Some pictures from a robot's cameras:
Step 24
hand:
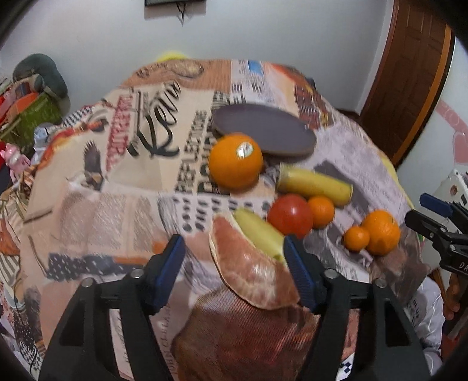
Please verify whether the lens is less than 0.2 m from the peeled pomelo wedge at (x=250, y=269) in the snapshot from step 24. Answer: yes
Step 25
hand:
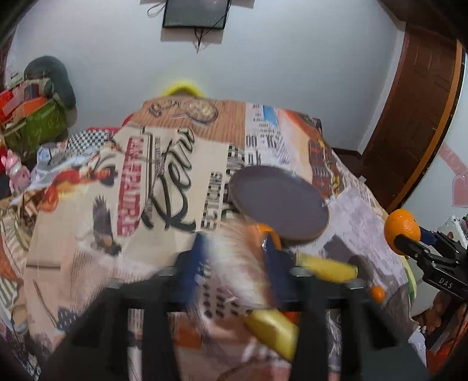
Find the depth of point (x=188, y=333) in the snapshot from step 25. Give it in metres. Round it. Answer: 0.15 m
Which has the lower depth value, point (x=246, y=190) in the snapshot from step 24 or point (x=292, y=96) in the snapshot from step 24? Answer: point (x=246, y=190) in the snapshot from step 24
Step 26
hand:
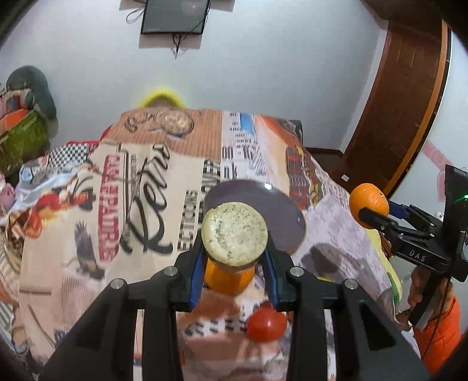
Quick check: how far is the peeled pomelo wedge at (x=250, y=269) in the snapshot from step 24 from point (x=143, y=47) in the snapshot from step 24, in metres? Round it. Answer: 1.41 m
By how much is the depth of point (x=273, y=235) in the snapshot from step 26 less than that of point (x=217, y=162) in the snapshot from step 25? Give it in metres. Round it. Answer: 0.08 m
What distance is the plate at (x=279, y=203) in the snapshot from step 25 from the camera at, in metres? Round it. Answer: 0.33 m
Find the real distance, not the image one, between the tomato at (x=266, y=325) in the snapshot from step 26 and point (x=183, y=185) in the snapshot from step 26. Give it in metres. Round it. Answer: 0.29 m
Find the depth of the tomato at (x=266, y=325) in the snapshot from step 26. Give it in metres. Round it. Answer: 0.16 m
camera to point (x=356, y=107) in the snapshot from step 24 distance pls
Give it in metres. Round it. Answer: 1.77 m
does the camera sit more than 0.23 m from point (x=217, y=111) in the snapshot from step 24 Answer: yes
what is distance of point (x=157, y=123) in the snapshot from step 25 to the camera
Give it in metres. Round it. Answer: 0.43 m
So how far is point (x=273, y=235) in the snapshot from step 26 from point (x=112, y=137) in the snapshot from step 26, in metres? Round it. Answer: 0.46 m
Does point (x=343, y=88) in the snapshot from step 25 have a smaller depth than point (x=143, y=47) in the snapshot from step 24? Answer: no
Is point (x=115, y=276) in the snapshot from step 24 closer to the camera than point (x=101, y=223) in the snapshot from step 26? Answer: yes
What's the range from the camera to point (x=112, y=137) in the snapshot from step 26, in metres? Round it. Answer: 0.40 m
